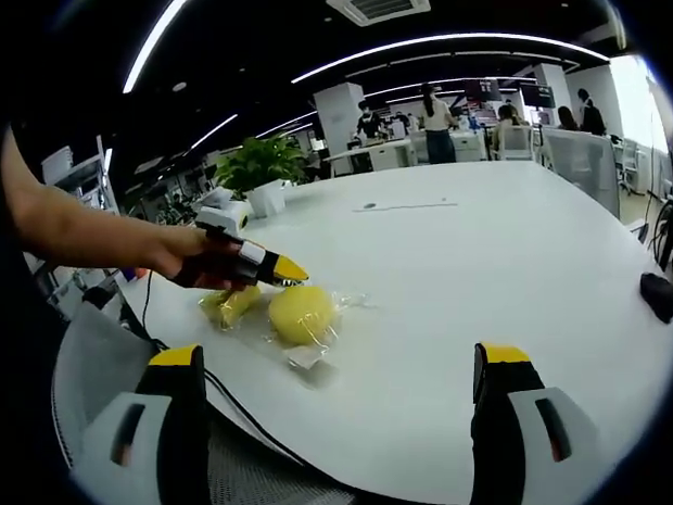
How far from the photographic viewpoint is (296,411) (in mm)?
179

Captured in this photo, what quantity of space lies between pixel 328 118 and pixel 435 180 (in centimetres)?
541.1

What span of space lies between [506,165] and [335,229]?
2.655ft

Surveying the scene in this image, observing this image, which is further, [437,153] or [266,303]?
[437,153]

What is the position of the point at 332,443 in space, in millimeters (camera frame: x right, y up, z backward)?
(-4, -161, -142)

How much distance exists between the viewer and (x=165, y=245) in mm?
246

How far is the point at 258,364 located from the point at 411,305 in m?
0.202

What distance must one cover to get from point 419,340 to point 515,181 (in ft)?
2.160

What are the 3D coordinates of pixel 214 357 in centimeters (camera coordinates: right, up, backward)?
(-17.2, -14.9, -26.5)

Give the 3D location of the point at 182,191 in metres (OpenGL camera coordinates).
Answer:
(-4.079, 1.586, -4.913)

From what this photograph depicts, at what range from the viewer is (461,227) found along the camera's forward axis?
397 millimetres

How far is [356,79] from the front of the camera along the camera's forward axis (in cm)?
463.8

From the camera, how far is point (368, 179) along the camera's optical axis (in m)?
0.994

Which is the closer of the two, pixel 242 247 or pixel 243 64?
pixel 242 247

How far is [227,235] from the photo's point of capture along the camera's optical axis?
0.972 ft

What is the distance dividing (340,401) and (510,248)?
33.5 centimetres

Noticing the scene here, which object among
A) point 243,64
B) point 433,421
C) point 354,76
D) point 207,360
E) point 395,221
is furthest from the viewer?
point 354,76

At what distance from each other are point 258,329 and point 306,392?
0.136 metres

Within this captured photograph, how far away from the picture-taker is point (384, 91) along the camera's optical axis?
512.9 centimetres

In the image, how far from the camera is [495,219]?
38.4 cm

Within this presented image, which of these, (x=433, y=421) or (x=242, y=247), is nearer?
(x=433, y=421)

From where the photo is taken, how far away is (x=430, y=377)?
6.93 inches

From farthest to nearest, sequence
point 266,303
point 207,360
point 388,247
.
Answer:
point 388,247
point 266,303
point 207,360
